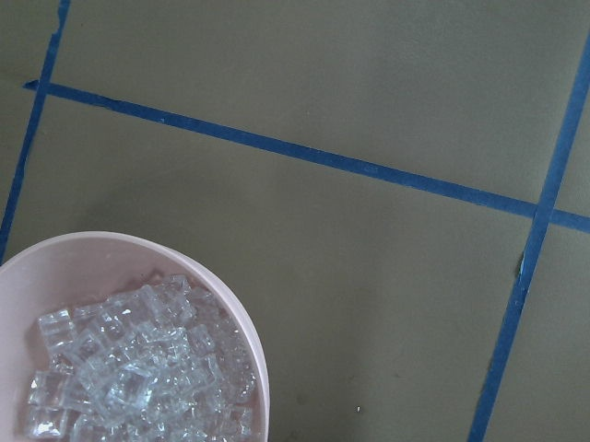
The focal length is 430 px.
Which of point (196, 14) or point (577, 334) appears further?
point (196, 14)

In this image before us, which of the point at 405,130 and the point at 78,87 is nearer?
the point at 405,130

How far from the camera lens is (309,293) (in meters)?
0.32

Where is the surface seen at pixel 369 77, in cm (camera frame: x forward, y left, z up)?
(31.2, -5.4, 10.4)

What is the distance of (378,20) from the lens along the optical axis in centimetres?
31.2

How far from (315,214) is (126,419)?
0.620 ft

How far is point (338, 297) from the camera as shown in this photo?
0.31m

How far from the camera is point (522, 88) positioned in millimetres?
295

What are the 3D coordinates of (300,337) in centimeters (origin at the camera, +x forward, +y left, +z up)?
(31.9, -0.4, -8.8)

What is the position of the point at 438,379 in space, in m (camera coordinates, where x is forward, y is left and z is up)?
(0.302, -0.101, -0.114)

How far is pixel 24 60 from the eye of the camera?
1.185ft

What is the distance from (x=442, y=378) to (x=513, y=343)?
5.4cm

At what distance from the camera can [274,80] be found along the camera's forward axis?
1.064 feet

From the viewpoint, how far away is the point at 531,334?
29.2 centimetres

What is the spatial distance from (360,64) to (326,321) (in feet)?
0.63

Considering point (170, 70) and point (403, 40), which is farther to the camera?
point (170, 70)

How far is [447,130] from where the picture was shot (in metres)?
0.30

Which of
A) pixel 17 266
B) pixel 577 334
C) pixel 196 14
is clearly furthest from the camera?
pixel 196 14

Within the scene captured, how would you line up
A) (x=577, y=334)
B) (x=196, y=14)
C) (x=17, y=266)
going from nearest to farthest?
1. (x=17, y=266)
2. (x=577, y=334)
3. (x=196, y=14)

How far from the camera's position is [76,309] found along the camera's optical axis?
1.014 ft

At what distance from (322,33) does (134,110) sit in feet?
0.53

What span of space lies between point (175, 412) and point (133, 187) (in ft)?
0.57

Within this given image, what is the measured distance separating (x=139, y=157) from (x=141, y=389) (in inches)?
6.90
